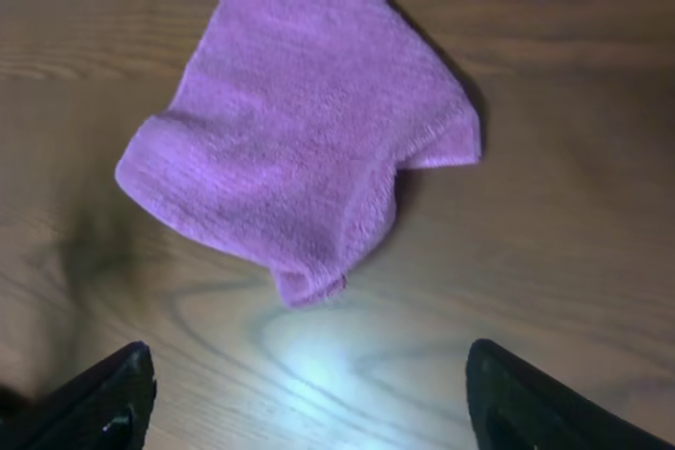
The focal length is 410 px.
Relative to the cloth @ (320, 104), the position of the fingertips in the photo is lower.
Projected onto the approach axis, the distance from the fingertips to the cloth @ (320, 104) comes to 27cm.
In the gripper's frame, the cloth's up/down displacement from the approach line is 2cm up.
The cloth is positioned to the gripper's right.
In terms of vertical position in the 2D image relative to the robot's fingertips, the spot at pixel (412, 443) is further down.
